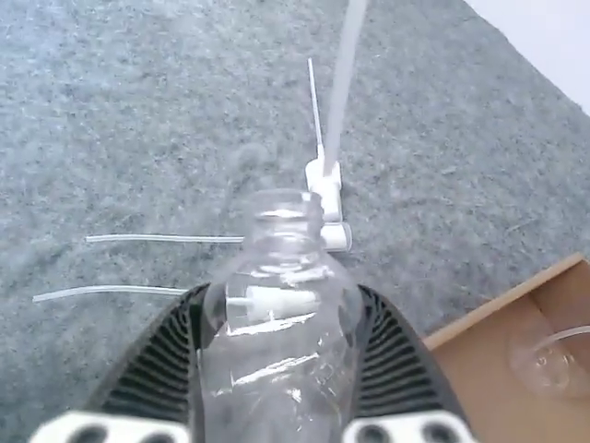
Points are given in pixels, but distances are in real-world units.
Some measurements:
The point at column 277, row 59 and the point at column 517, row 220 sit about twenty-four centimetres from each other.
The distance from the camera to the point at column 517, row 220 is thirty-three centimetres.
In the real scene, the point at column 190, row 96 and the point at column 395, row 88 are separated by eighteen centimetres, point to point.
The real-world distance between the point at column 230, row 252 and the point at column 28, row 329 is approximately twelve centimetres.
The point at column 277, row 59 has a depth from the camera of thirty-six centimetres.
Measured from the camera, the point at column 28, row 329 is twenty-three centimetres away.
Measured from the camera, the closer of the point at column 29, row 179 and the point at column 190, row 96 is the point at column 29, row 179.
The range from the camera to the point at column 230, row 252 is twenty-seven centimetres.
